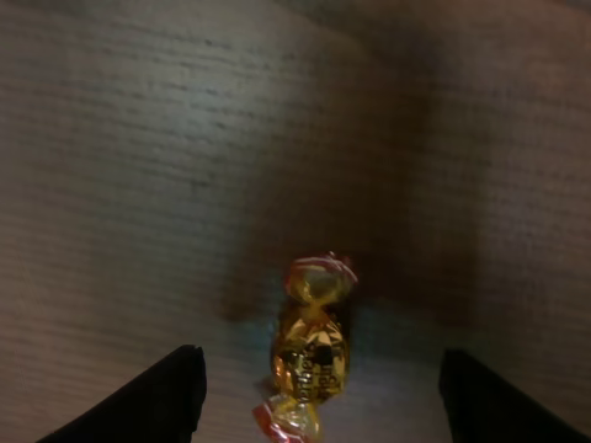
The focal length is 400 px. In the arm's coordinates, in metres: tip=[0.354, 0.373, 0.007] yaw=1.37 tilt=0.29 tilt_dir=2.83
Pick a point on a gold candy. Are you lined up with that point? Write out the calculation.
Gold candy: at (312, 351)
Going straight down, the gripper lands at: (332, 345)
Error right in the picture: about -0.004 m
Error up in the picture: about 0.000 m
Picture right, in the arm's axes = (cos(yaw), sin(yaw)) = (cos(1.37), sin(1.37)) = (0.199, 0.980)
Picture up, in the arm's axes = (-sin(yaw), cos(yaw)) = (-0.980, 0.199)
Move = error right * picture right + error up * picture up = -0.004 * (0.199, 0.980) + 0.000 * (-0.980, 0.199) = (-0.001, -0.004) m
Goal = tip + move = (0.354, 0.373) + (-0.001, -0.004) = (0.353, 0.369) m
Length of the move = sqrt((-0.001)^2 + (-0.004)^2) = 0.004 m
Lined up (within 0.02 m)? 0.004 < 0.02, so yes
